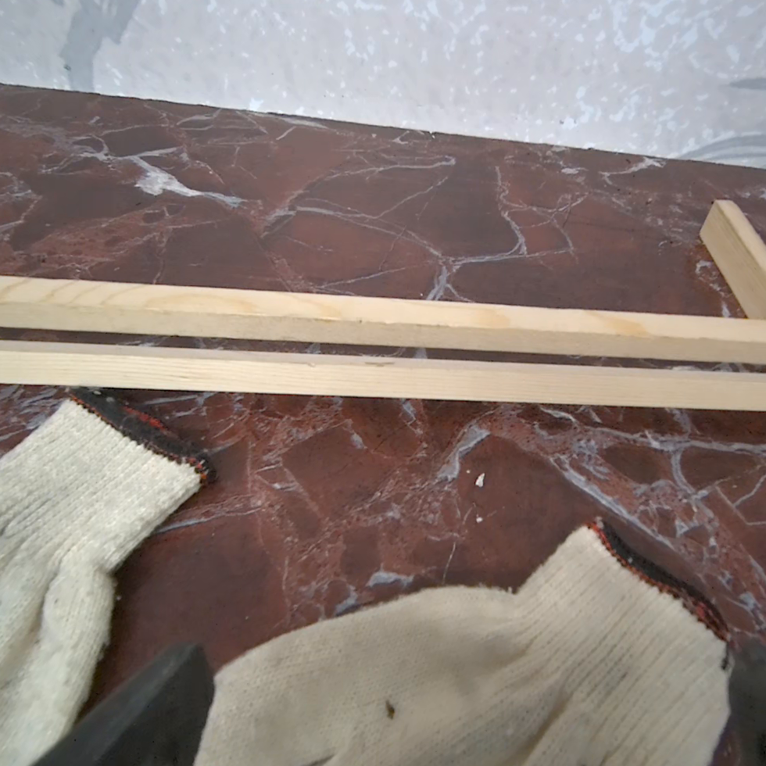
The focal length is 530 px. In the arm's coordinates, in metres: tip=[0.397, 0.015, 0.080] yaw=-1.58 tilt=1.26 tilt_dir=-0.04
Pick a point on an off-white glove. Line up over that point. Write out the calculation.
Off-white glove: at (476, 706)
Going straight down, the gripper lands at: (441, 752)
Error right in the image ≈ 0.009 m
Error up in the image ≈ 0.010 m
Image right, in the arm's axes = (cos(yaw), sin(yaw)) = (cos(-1.58), sin(-1.58)) = (-0.009, -1.000)
Image up, in the arm's axes = (-sin(yaw), cos(yaw)) = (1.000, -0.009)
Move = error right · image right + error up · image up = 0.009 · (-0.009, -1.000) + 0.010 · (1.000, -0.009) = (0.010, -0.009) m
Target = tip + move = (0.397, 0.015) + (0.010, -0.009) = (0.407, 0.006) m
Distance to move = √(0.010² + (-0.009)²) = 0.013 m
Lined up before moving (within 0.02 m)? 0.013 < 0.02, so yes
